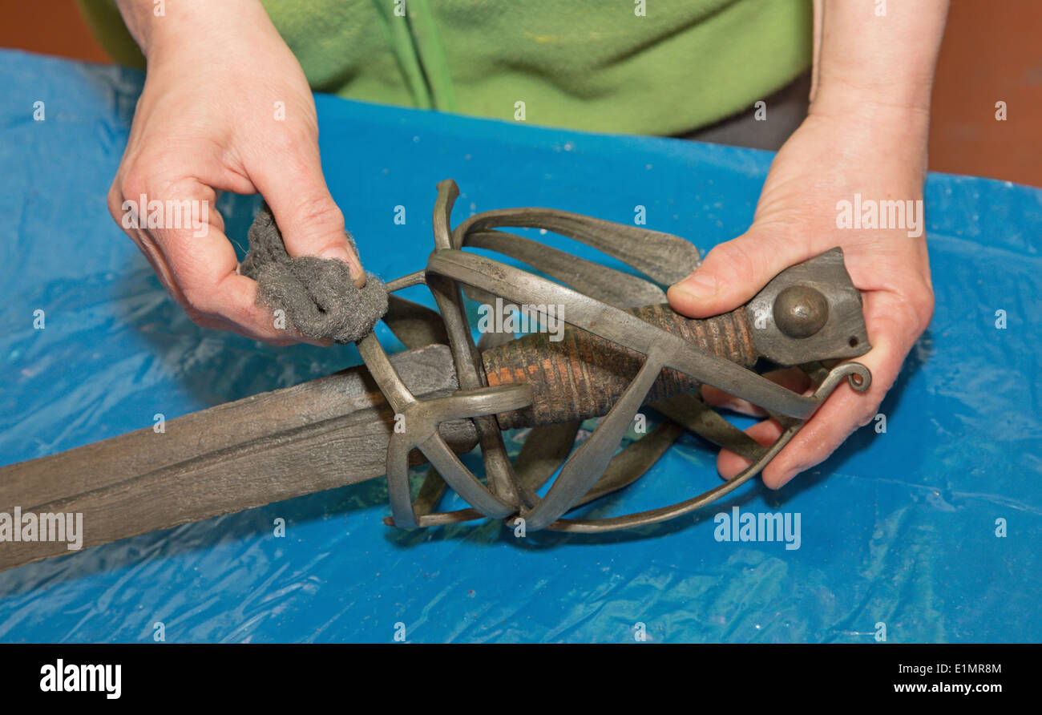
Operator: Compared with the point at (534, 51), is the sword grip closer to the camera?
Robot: Yes
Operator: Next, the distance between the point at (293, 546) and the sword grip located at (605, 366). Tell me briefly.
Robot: ~0.172 metres
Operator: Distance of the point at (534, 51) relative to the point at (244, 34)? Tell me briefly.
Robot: That's roughly 0.164 metres.
